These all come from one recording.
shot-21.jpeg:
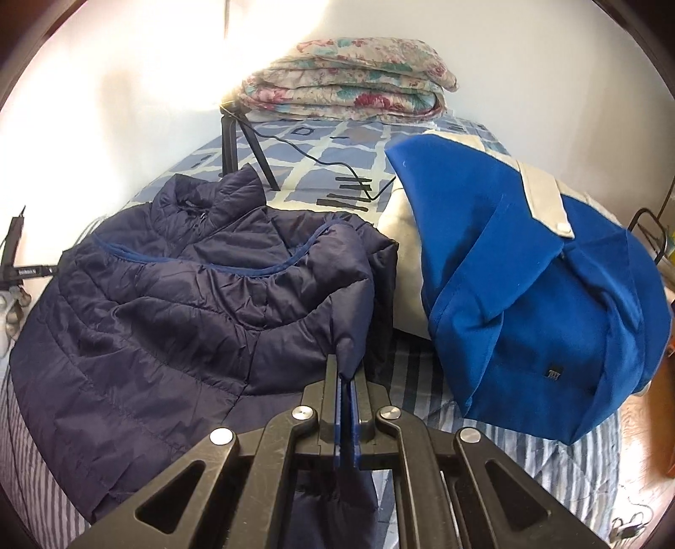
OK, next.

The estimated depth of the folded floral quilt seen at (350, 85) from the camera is six hundred forty millimetres.
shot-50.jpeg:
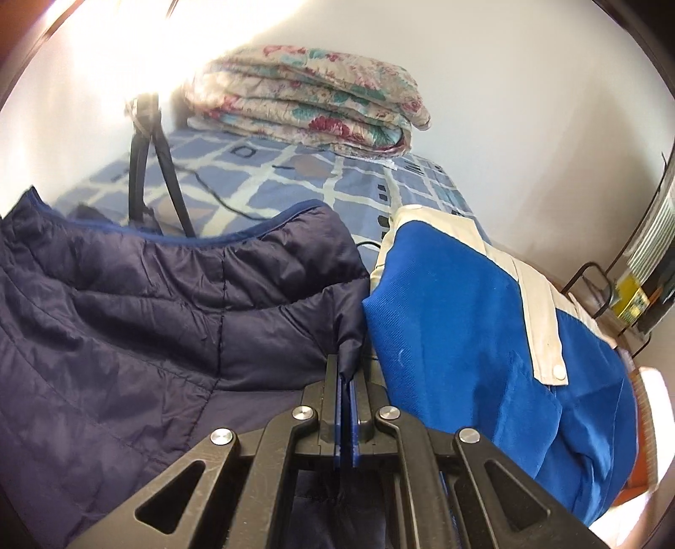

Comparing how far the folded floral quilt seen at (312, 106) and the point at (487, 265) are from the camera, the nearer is the point at (487, 265).
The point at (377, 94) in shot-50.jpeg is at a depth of five hundred seventeen millimetres.
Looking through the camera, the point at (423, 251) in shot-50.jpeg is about one hundred thirty-nine millimetres away.
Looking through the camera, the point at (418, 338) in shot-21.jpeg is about two hundred twenty millimetres away.
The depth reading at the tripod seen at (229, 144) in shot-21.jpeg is three hundred nineteen millimetres.
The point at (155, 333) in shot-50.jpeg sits one hundred forty-eight millimetres from the camera.
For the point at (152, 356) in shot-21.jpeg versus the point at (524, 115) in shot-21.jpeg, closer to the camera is the point at (152, 356) in shot-21.jpeg.
